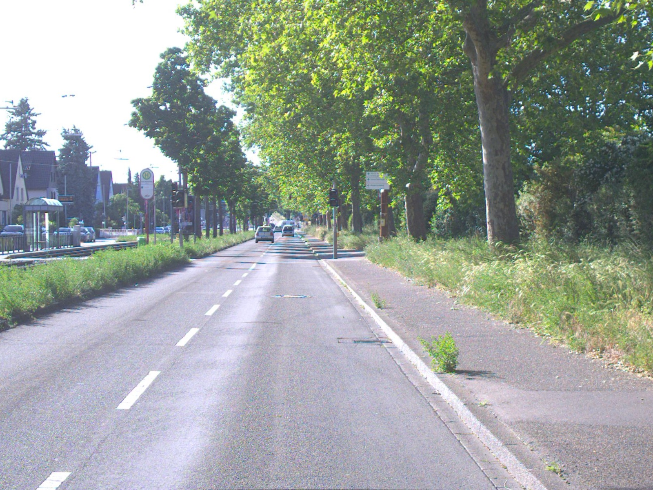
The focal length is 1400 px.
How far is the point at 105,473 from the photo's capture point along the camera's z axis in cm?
899

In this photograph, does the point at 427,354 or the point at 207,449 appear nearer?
the point at 207,449

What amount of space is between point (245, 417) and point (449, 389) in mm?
2314

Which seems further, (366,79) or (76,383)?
(366,79)

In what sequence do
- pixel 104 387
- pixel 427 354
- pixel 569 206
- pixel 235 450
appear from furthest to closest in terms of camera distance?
1. pixel 569 206
2. pixel 427 354
3. pixel 104 387
4. pixel 235 450

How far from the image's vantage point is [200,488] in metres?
8.42

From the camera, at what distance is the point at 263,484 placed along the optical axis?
8530 millimetres

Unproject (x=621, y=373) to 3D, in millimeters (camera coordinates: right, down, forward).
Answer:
(2887, 1241, 13717)

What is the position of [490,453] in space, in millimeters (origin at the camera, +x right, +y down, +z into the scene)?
(1155, 1459, 9874)

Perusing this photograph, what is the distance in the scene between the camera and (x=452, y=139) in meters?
51.9

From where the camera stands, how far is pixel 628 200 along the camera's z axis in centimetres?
4223

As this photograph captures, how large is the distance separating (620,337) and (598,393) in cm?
302

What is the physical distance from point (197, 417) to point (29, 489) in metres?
3.39

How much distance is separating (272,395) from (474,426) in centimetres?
251

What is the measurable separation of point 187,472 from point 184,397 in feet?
13.0

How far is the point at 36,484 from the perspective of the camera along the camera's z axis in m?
8.61

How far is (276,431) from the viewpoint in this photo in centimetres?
1072

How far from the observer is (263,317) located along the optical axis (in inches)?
928

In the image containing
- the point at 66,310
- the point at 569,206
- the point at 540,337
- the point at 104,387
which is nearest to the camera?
the point at 104,387

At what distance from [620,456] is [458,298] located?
17.8 m

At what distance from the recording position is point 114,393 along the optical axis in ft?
43.1

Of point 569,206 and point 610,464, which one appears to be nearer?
point 610,464

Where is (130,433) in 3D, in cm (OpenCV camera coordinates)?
(-150, 144, 1072)
